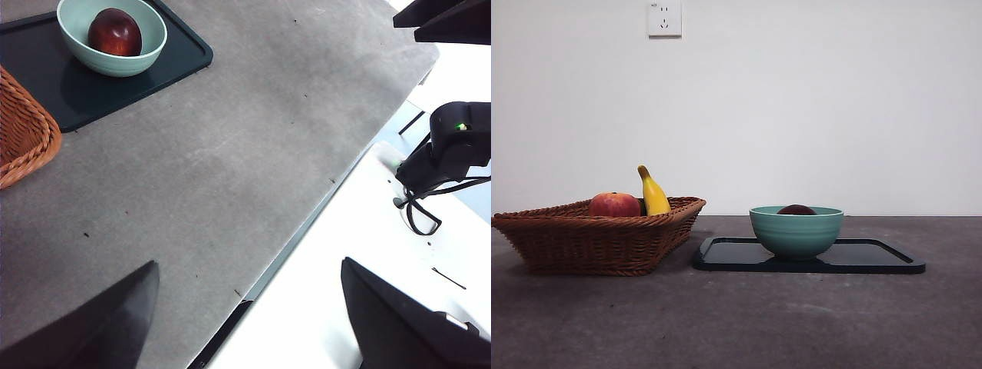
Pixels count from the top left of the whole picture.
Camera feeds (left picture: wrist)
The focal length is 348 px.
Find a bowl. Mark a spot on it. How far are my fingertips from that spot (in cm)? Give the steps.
Where the fingertips would meet: pixel (254, 269), depth ≈ 12.3 cm
Bowl: pixel (154, 42), depth ≈ 44.7 cm
Forward = object depth - fingertip depth = 44.7 - 12.3 = 32.4 cm
Right of the fingertips ≈ -12.4 cm
Down from the fingertips ≈ -21.1 cm
Distance = √(forward² + right² + down²) = √(32.4² + (-12.4)² + (-21.1)²) = 40.6 cm
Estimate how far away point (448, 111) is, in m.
0.447
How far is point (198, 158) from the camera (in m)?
0.428
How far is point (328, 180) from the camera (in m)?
0.492
